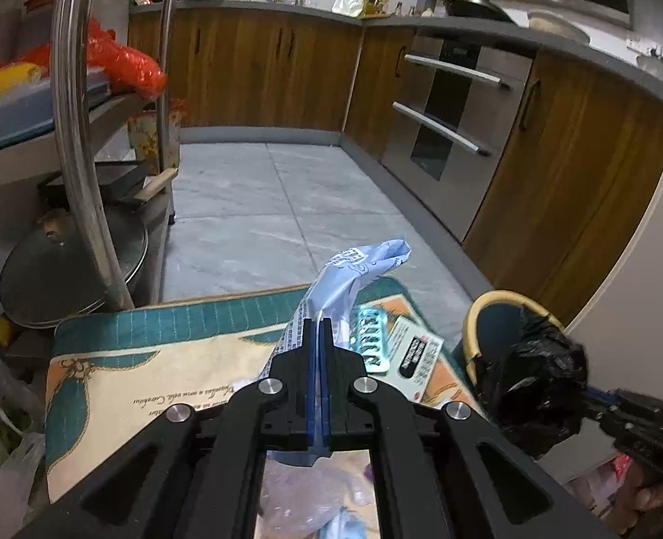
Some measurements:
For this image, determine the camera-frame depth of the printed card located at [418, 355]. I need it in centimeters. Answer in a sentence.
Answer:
The distance from the camera to the printed card located at [418, 355] is 33.4 centimeters.
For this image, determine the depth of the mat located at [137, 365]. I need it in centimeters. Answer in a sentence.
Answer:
The distance from the camera to the mat located at [137, 365] is 26.1 centimeters.
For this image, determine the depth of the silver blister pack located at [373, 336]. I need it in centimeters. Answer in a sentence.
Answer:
The distance from the camera to the silver blister pack located at [373, 336] is 34.0 centimeters.
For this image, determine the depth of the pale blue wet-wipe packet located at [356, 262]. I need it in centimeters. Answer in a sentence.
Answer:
The distance from the camera to the pale blue wet-wipe packet located at [356, 262] is 15.1 centimeters.
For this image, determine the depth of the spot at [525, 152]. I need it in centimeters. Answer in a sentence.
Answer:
The distance from the camera to the spot at [525, 152] is 57.2 centimeters.
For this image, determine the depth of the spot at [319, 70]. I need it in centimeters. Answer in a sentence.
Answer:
The distance from the camera to the spot at [319, 70] is 127.1 centimeters.
